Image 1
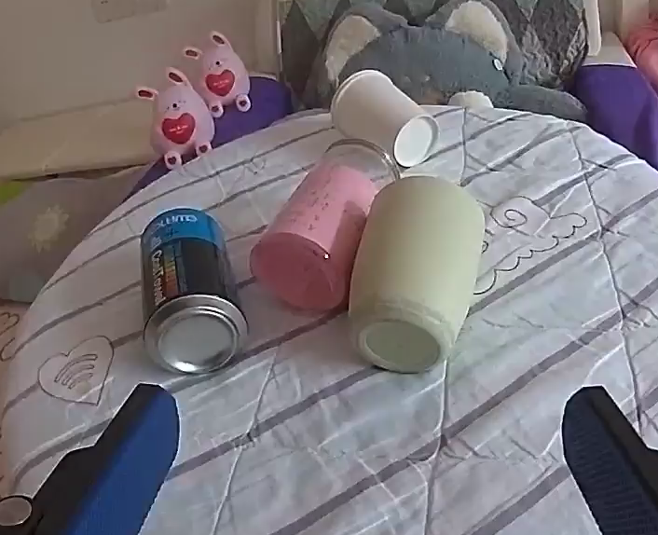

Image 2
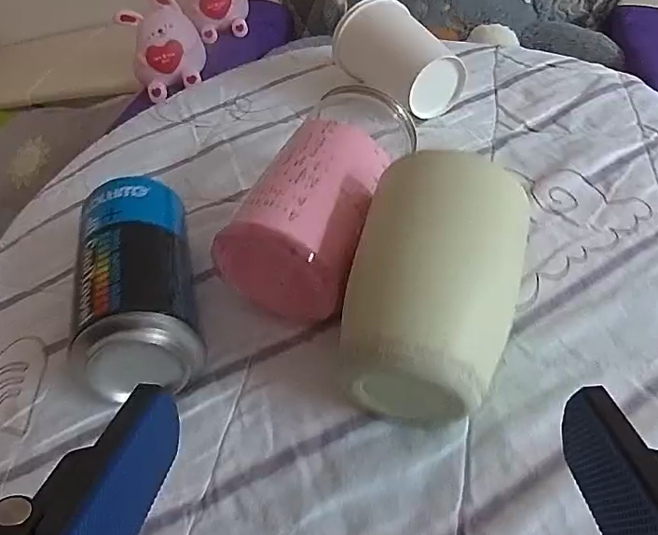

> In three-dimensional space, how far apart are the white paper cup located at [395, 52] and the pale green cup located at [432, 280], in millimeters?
235mm
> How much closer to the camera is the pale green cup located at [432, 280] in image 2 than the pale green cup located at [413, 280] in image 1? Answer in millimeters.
89mm
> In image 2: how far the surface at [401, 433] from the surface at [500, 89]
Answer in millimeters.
294mm
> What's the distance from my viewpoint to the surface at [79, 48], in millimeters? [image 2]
1395mm
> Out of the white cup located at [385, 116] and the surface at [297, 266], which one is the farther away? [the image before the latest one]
The white cup located at [385, 116]
